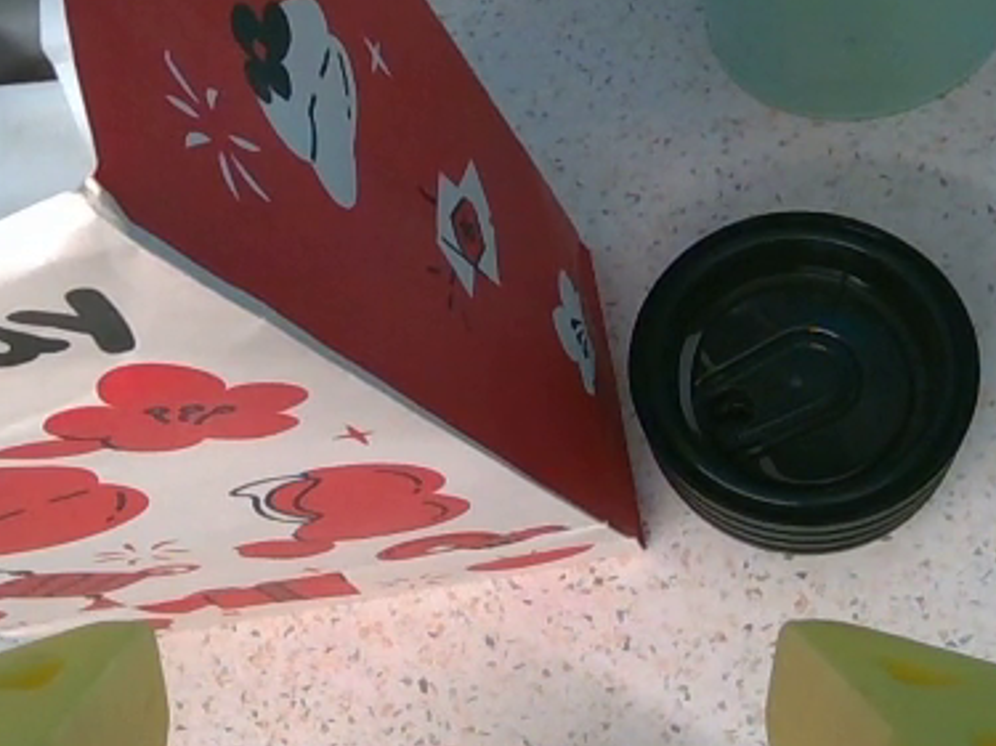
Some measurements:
The side of the image the bag at pixel (x=290, y=362) must move toward to reach the black lid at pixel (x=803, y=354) is the right.
the depth move for the black lid to reach the bag at pixel (x=290, y=362), relative to the camera, is closer
